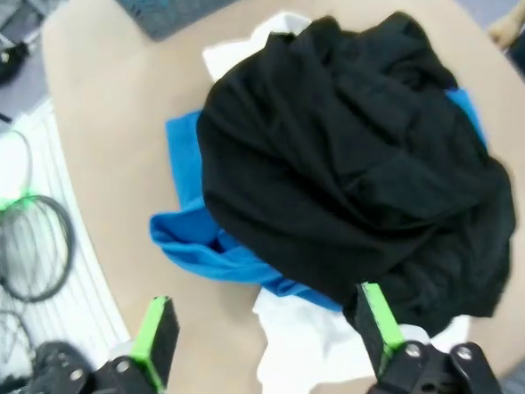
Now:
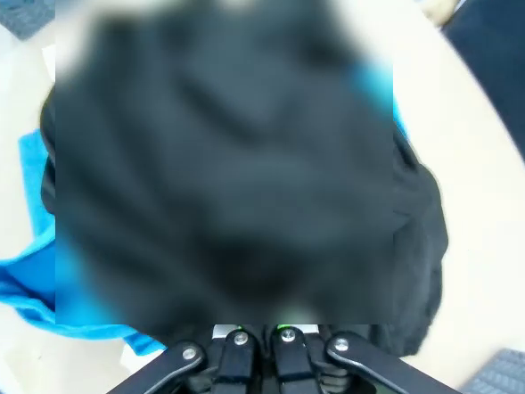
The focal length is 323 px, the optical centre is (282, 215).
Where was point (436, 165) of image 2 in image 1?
[507, 163]
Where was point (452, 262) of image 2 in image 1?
[520, 243]
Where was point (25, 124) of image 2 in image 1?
[165, 110]
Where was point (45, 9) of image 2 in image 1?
[178, 14]
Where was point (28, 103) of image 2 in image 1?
[167, 94]
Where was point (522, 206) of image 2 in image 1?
out of view
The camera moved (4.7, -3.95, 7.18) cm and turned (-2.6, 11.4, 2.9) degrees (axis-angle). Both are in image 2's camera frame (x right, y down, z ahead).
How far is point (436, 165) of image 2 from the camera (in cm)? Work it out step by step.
Same point in image 1: (507, 163)
Lens distortion: too large to triangulate
Estimated depth ≈ 28.3 cm
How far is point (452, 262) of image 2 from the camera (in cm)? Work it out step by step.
Same point in image 1: (520, 243)
Lens distortion: too large to triangulate
Estimated depth ≈ 27.7 cm
